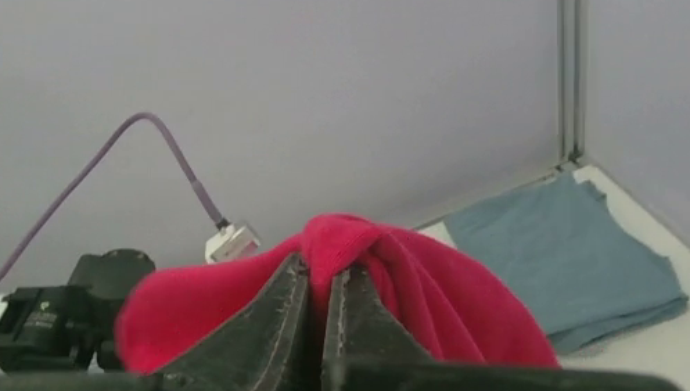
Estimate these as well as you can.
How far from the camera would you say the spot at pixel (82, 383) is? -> approximately 3.4 cm
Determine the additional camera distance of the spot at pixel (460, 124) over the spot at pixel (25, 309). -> approximately 43.5 cm
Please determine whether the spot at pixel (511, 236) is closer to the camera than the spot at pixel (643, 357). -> no
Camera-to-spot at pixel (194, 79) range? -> approximately 77.5 cm
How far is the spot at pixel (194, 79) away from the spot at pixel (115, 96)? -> approximately 10.2 cm
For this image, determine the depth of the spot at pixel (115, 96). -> approximately 75.9 cm
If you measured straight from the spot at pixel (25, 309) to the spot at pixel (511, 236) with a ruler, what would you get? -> approximately 60.2 cm
